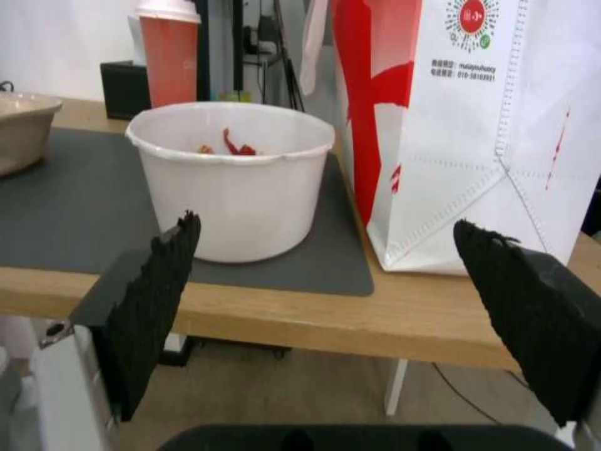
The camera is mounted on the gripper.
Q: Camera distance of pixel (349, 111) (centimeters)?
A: About 36.1 cm
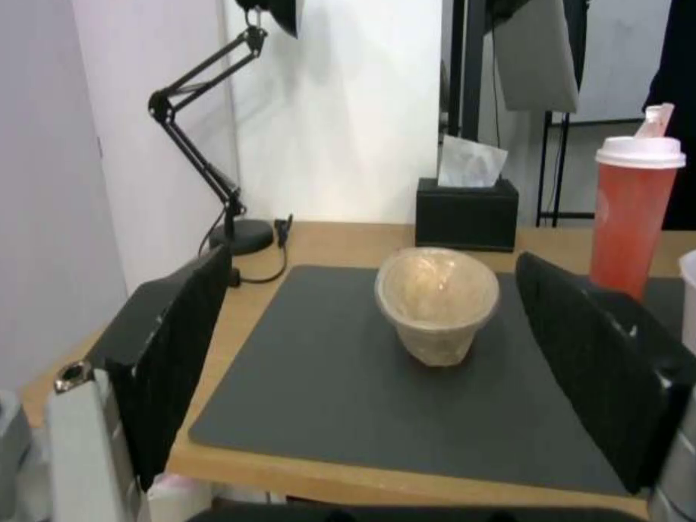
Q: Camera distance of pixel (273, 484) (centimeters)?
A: About 35.1 cm
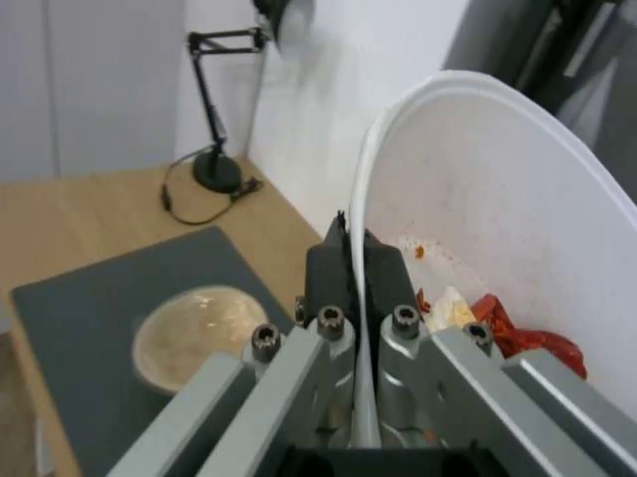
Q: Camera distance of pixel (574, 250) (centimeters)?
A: About 20.0 cm
